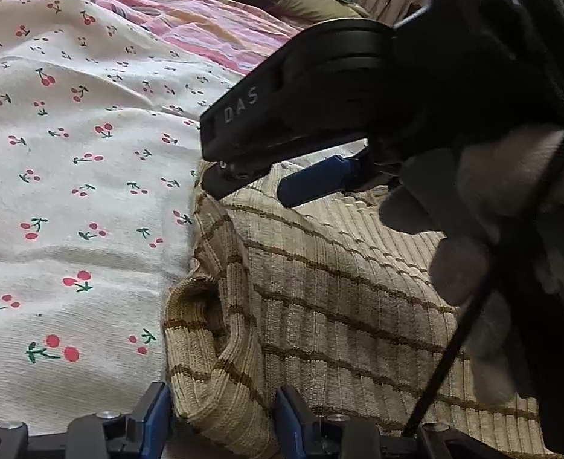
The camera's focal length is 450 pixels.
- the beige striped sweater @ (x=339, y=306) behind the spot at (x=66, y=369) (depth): 2.8 inches.
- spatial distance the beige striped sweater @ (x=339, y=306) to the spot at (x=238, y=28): 27.3 inches.
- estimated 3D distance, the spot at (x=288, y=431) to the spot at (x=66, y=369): 3.1 inches.
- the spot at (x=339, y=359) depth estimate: 7.1 inches.
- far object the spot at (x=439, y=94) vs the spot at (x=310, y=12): The spot at (x=310, y=12).
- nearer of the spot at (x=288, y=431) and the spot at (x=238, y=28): The spot at (x=288, y=431).
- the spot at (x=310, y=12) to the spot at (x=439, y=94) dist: 62.3 inches.
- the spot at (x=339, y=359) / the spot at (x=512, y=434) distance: 4.2 inches.
